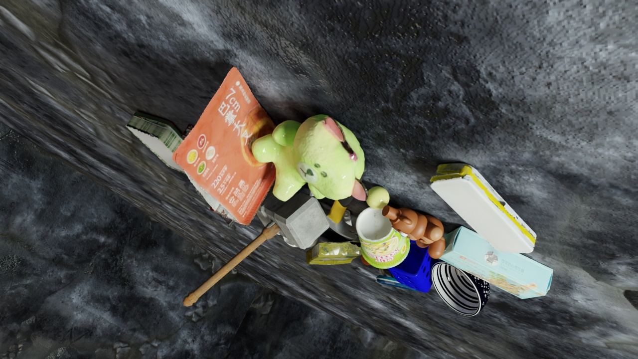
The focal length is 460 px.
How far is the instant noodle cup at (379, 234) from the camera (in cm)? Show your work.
Edges: (358, 216), (400, 263)
Real size across the view ≈ 11.9 cm
Size in pixels = √((400 − 358)² + (263 − 216)²) = 63 px
Distance from the camera = focal length × real size ÷ size in pixels = 460 × 11.9 ÷ 63 = 86.9 cm
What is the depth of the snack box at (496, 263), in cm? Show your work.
Edges: (445, 239), (549, 289)
Real size across the view ≈ 20.0 cm
Size in pixels = √((549 − 445)² + (289 − 239)²) = 115 px
Distance from the camera = focal length × real size ÷ size in pixels = 460 × 20.0 ÷ 115 = 80.0 cm
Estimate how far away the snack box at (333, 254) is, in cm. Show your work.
Edges: (306, 253), (360, 252)
Real size across the view ≈ 14.3 cm
Size in pixels = √((360 − 306)² + (253 − 252)²) = 54 px
Distance from the camera = focal length × real size ÷ size in pixels = 460 × 14.3 ÷ 54 = 121.8 cm
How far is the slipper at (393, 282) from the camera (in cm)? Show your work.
Edges: (376, 277), (418, 290)
Real size across the view ≈ 11.1 cm
Size in pixels = √((418 − 376)² + (290 − 277)²) = 44 px
Distance from the camera = focal length × real size ÷ size in pixels = 460 × 11.1 ÷ 44 = 116.0 cm
